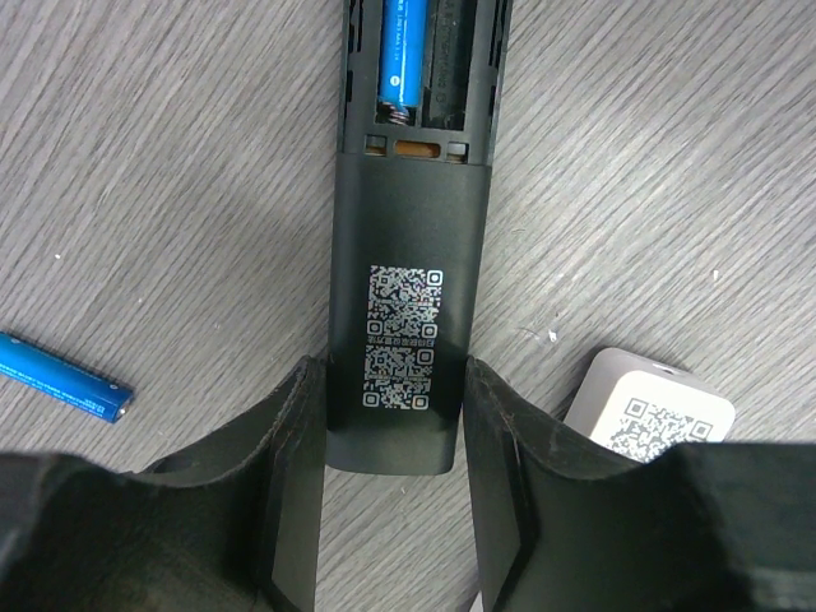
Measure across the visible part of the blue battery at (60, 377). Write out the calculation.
Physical span ≈ 1.0 cm
Edge pixels: (52, 396), (67, 362)
Apparent span = √((67 − 52)² + (396 − 362)²) = 37 px
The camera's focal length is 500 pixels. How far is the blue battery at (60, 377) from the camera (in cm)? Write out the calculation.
Depth = focal length × physical span / apparent span = 500 × 1.0 / 37 = 13.5 cm
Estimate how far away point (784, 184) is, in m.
0.137
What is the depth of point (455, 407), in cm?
14.0
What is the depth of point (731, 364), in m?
0.151
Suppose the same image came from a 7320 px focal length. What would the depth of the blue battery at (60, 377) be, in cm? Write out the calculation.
Depth = focal length × physical span / apparent span = 7320 × 1.0 / 37 = 197.8 cm
